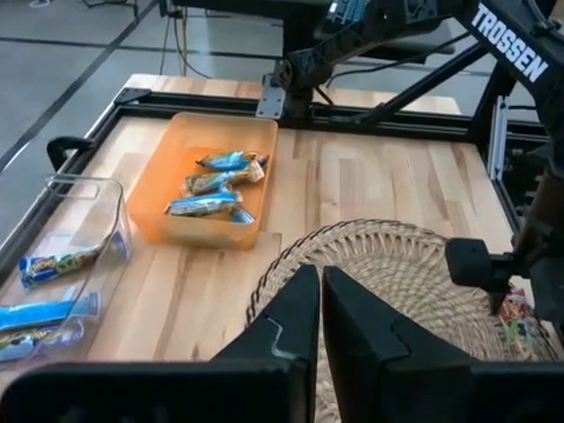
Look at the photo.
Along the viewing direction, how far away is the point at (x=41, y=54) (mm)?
2816 millimetres
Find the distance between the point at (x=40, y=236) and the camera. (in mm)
556 millimetres
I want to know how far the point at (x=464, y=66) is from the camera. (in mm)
642 millimetres
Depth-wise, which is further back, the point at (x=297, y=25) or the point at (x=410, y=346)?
the point at (x=297, y=25)
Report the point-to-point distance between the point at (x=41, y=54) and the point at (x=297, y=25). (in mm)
2701 millimetres
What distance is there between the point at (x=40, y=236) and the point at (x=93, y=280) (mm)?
126 millimetres
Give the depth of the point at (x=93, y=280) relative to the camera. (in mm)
506 millimetres
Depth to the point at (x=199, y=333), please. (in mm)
461 millimetres
